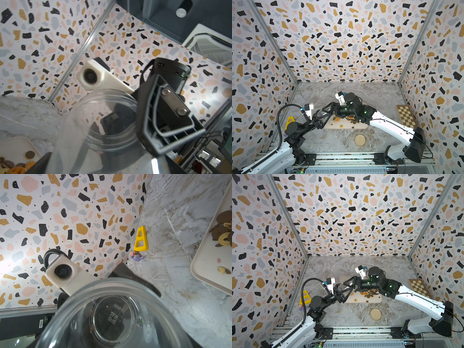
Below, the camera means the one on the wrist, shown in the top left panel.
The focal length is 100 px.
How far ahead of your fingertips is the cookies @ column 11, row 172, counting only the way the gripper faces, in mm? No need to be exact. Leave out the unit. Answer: 107
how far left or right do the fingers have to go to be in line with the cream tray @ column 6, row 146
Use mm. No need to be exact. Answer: left 340
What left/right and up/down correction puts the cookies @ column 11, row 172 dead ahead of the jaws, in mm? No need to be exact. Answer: left 258 and down 211
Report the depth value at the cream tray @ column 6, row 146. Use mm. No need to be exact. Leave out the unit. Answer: 358
